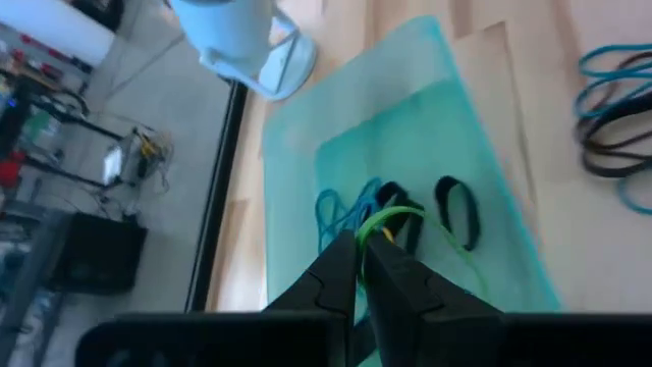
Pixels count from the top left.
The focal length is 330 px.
Is pixel (33,252) nearer to the point the photo was taken from than pixel (558,120)?
Answer: No
